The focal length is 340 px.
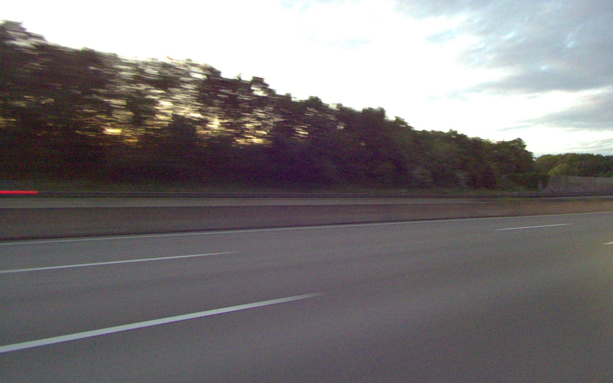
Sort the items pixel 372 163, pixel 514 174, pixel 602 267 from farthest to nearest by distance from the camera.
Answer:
pixel 514 174, pixel 372 163, pixel 602 267

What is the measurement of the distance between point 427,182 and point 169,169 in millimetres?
40126

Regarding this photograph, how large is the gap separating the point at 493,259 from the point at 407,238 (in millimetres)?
3232

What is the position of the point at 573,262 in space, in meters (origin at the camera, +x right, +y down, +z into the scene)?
(5.83, 1.48, 7.50)

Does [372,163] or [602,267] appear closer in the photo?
[602,267]

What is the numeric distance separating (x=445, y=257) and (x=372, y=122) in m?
44.6

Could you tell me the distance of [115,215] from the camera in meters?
10.3

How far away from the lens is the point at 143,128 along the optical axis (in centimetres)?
3477

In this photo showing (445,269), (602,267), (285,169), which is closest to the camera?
(445,269)

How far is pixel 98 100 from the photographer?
102 ft

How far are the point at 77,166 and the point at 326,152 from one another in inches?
1108

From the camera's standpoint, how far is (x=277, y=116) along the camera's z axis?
4530cm

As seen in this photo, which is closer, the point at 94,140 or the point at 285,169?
the point at 94,140

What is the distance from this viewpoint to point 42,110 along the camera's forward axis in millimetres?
28916

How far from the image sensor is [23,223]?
9188 millimetres

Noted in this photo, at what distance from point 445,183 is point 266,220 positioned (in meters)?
53.8

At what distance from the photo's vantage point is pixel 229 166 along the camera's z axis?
37995 mm

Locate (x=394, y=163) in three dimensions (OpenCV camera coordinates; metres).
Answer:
(13.89, -4.28, 54.00)

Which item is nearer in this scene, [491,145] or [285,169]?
[285,169]

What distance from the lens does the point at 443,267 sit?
6794mm

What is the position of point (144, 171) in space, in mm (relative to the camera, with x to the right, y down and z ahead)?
(-16283, -1943, 34182)

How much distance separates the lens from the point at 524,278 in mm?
6073

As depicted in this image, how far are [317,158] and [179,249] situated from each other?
120ft
